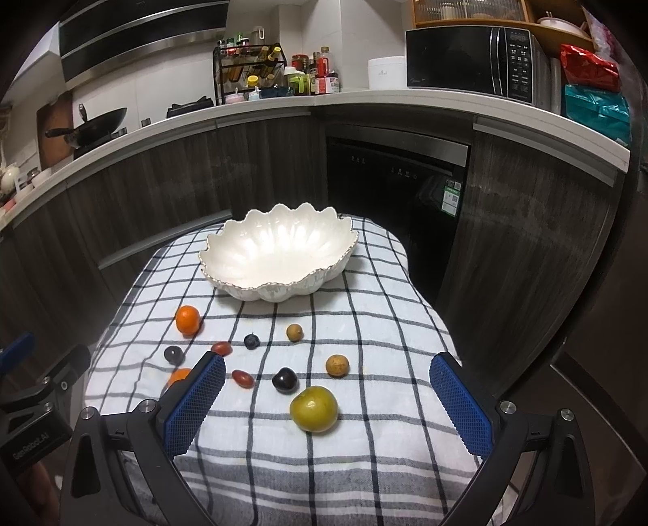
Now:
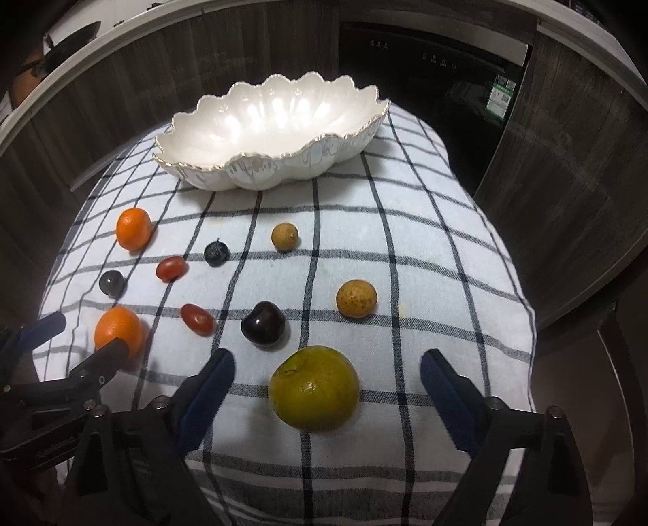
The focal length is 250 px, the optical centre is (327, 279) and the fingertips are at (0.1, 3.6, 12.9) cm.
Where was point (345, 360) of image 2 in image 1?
[330, 393]
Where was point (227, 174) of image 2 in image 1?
[257, 293]
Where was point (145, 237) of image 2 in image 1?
[197, 327]
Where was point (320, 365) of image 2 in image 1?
[317, 392]
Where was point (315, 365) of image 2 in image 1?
[314, 393]
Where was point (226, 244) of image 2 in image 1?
[257, 336]
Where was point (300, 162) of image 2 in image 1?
[301, 286]
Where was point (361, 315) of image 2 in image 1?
[340, 374]
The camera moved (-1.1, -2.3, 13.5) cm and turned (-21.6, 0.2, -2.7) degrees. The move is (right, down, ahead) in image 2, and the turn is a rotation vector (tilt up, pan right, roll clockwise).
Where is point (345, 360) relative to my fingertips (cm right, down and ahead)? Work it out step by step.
In image 1: (330, 393)
Lens distortion: too large to triangulate
Estimated depth ≈ 12.3 cm
Right of the camera ≈ 0.9 cm
Down from the camera ≈ 4.2 cm
Offset = (right, down, depth) - fingertips = (0.9, 4.2, 12.3) - (0.1, 3.6, 12.9) = (0.8, 0.6, -0.6) cm
Is that point where the fingertips would close? yes
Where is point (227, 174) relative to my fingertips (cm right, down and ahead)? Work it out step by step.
In image 1: (257, 293)
Lens distortion: too large to triangulate
Estimated depth ≈ 18.1 cm
Right of the camera ≈ -8.3 cm
Down from the camera ≈ -8.6 cm
Offset = (right, down, depth) - fingertips = (-8.3, -8.6, 18.1) - (0.1, 3.6, 12.9) = (-8.4, -12.2, 5.2) cm
Is that point where the fingertips would close? no
